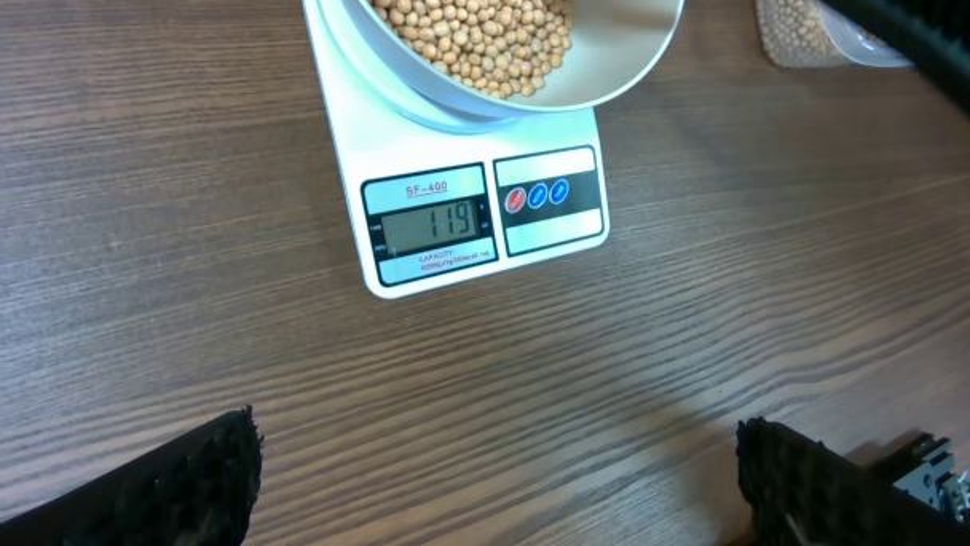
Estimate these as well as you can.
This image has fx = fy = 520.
The three-part move needed to put the fingertips on the container at x=629, y=2 is 5.9 cm to the right, 7.4 cm up and 22.0 cm forward.
The side-to-side move that centers the gripper on the display is 4.5 cm to the left.
In this image, the scale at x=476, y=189 sits on the gripper's left.
